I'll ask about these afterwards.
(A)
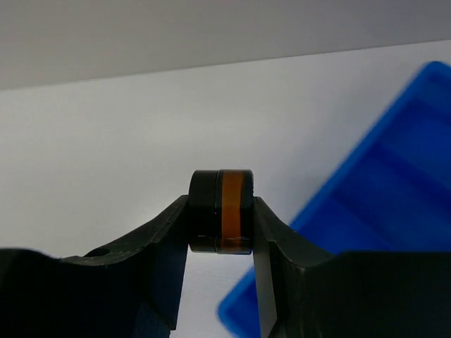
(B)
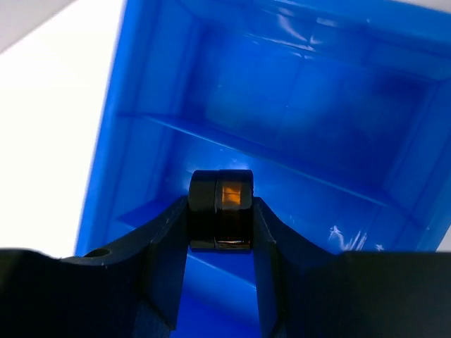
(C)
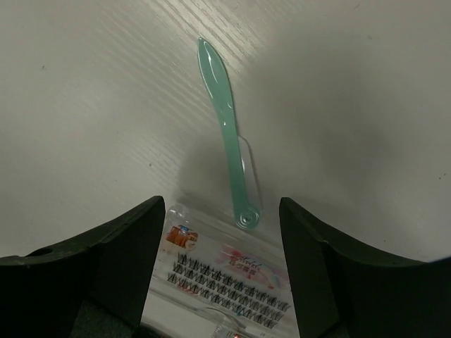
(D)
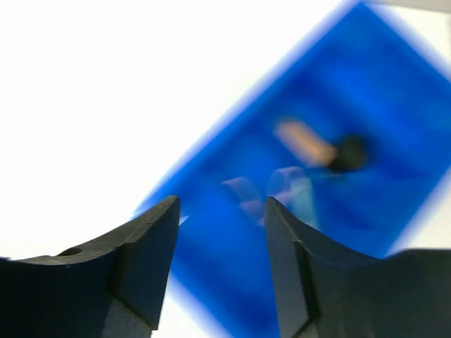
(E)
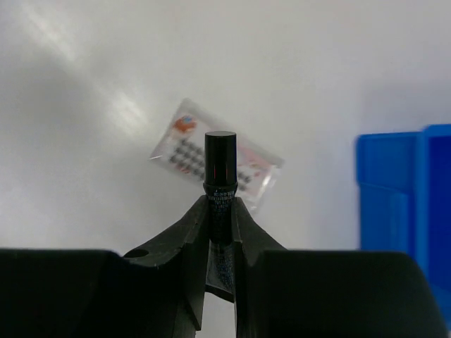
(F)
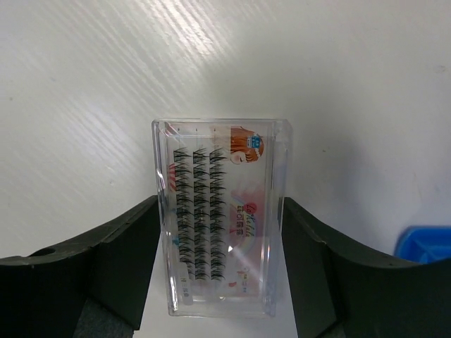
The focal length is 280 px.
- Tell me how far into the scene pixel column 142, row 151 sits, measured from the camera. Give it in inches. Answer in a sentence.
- Its depth is about 5.5 inches.
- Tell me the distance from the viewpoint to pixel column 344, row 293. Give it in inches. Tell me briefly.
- Approximately 2.5 inches.
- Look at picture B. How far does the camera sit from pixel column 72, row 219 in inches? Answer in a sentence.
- The depth is 11.7 inches.
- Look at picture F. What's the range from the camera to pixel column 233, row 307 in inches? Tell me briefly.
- Maybe 6.7 inches.
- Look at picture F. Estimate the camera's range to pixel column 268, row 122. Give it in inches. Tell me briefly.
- About 5.3 inches from the camera.
